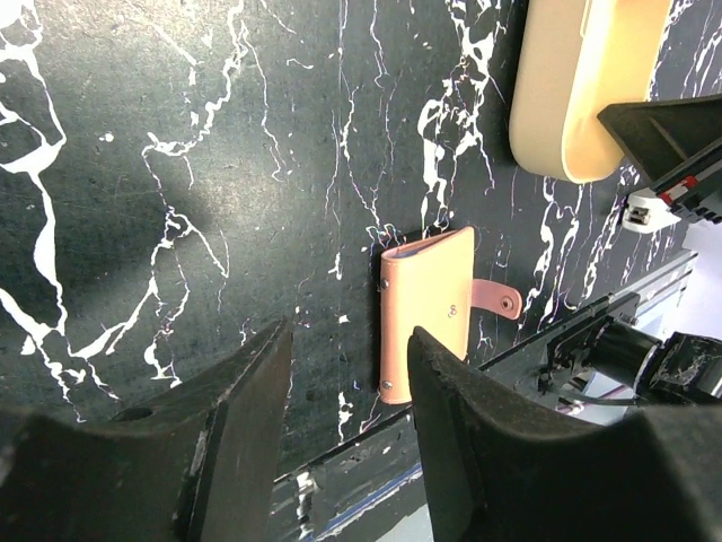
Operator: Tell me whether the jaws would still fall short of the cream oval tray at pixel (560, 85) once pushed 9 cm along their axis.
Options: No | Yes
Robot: Yes
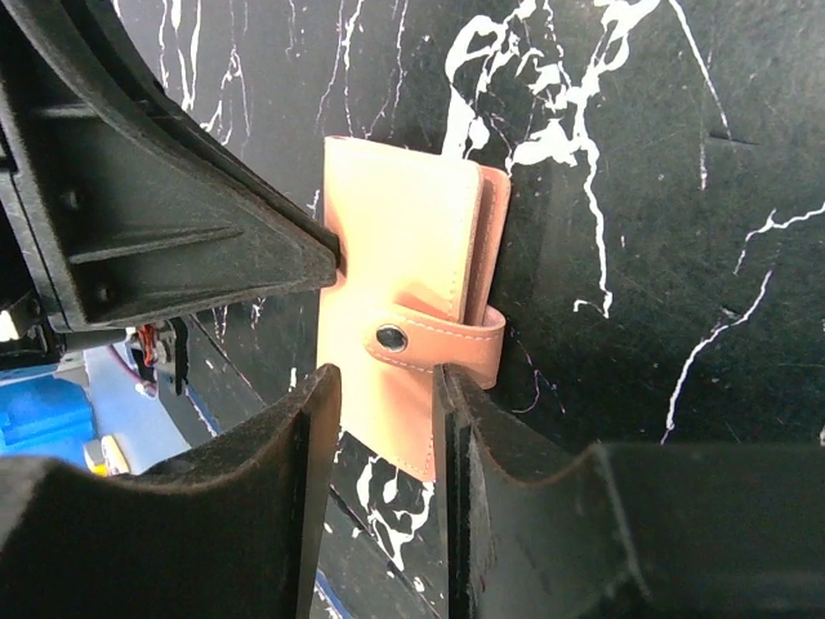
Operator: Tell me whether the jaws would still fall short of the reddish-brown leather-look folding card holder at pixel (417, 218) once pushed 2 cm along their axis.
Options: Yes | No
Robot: Yes
